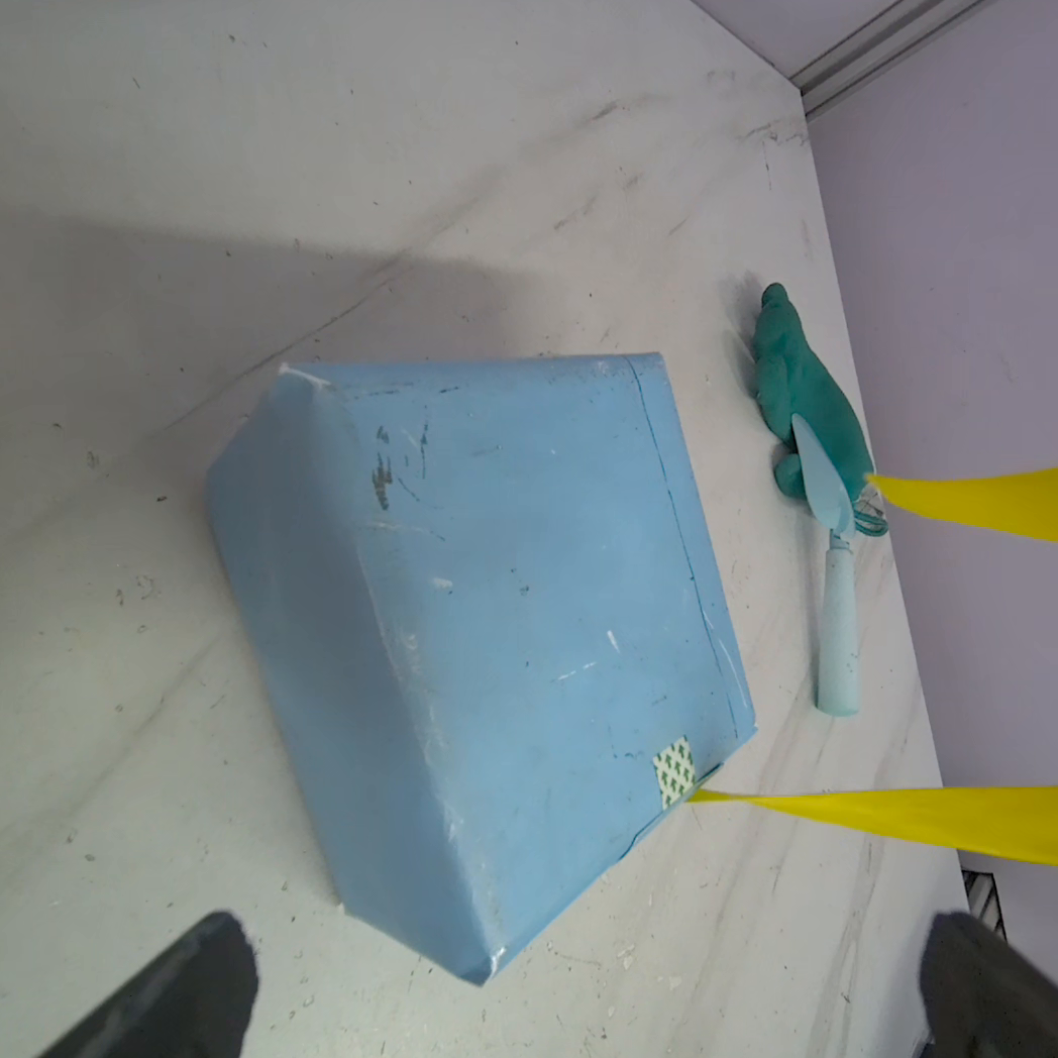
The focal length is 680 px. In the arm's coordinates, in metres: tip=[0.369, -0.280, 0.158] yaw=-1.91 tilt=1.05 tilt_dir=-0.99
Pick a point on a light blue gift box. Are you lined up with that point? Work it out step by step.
Light blue gift box: at (483, 642)
Spot straight below the gripper: (230, 873)
Error right in the picture: about 0.022 m
Error up in the picture: about 0.052 m
Picture right, in the arm's axes = (cos(yaw), sin(yaw)) = (cos(-1.91), sin(-1.91)) = (-0.333, -0.943)
Picture up, in the arm's axes = (-sin(yaw), cos(yaw)) = (0.943, -0.333)
Move = error right * picture right + error up * picture up = 0.022 * (-0.333, -0.943) + 0.052 * (0.943, -0.333) = (0.042, -0.038) m
Target = tip + move = (0.369, -0.280) + (0.042, -0.038) = (0.411, -0.318) m
Distance to move = sqrt(0.042^2 + (-0.038)^2) = 0.057 m
Lined up (within 0.02 m)? 0.057 >= 0.02, so no
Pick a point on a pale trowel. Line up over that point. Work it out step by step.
Pale trowel: at (836, 621)
Spot straight below the gripper: (230, 873)
Error right in the picture: about 0.352 m
Error up in the picture: about 0.119 m
Picture right, in the arm's axes = (cos(yaw), sin(yaw)) = (cos(-1.91), sin(-1.91)) = (-0.333, -0.943)
Picture up, in the arm's axes = (-sin(yaw), cos(yaw)) = (0.943, -0.333)
Move = error right * picture right + error up * picture up = 0.352 * (-0.333, -0.943) + 0.119 * (0.943, -0.333) = (-0.005, -0.372) m
Target = tip + move = (0.369, -0.280) + (-0.005, -0.372) = (0.364, -0.652) m
Distance to move = sqrt((-0.005)^2 + (-0.372)^2) = 0.372 m
Lined up before moving (within 0.02 m)? 0.372 >= 0.02, so no
